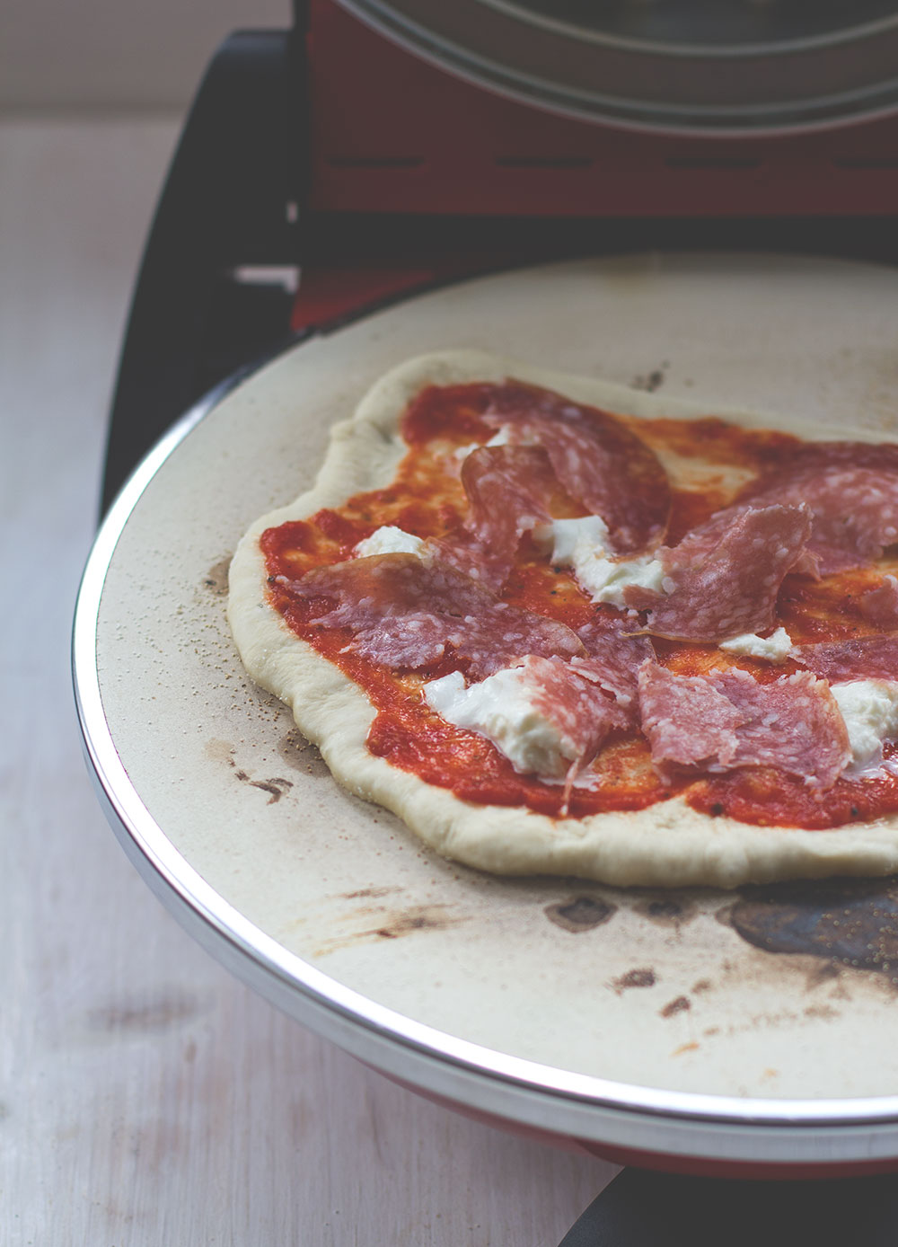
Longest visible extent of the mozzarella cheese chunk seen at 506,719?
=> 3.6 cm.
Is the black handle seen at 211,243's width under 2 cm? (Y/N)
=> N.
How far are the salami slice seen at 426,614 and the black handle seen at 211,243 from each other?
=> 19.4 cm.
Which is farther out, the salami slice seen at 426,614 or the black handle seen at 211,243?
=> The black handle.
